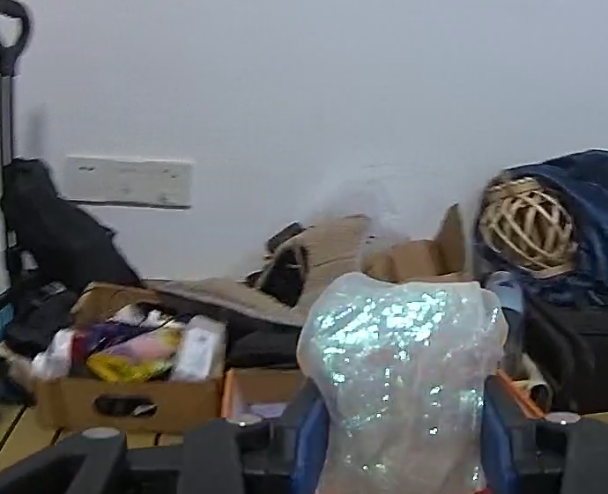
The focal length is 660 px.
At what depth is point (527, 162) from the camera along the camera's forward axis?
1.29 meters

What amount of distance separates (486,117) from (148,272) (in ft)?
2.43

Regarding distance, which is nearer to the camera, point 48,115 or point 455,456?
point 455,456

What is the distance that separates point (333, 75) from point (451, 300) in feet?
3.69

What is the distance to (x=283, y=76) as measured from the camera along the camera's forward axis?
1.22 metres

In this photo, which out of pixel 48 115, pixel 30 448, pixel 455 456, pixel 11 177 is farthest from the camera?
pixel 48 115

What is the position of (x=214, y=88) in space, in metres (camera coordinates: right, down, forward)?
(-0.174, -0.296, 1.216)

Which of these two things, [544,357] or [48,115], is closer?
[544,357]

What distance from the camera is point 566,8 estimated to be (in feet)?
4.04

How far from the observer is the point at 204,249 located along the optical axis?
4.198ft

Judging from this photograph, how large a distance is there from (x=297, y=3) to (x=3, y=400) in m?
0.86

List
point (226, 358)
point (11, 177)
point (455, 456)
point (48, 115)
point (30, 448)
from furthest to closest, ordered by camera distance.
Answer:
point (48, 115), point (11, 177), point (226, 358), point (30, 448), point (455, 456)

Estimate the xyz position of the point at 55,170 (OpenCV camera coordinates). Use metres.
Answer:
(-0.490, -0.145, 1.221)

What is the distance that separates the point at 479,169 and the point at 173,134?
60.9 centimetres

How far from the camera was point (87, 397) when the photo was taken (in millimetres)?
691

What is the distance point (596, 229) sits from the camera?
3.653ft

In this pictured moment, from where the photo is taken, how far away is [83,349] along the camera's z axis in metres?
0.73

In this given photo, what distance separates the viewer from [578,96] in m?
1.27

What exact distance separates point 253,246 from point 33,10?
642 mm

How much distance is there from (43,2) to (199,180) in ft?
1.56

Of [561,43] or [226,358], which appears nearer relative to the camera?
[226,358]

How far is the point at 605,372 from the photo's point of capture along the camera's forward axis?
3.012ft

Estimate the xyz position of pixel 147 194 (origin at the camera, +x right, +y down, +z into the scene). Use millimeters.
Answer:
(-304, -100, 1248)
